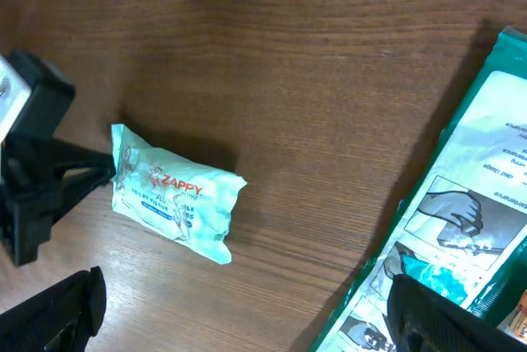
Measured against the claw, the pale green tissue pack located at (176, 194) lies left.
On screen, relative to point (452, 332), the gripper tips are higher.
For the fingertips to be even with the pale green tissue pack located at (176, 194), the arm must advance 5 in.
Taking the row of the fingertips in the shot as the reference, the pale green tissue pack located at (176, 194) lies above it.
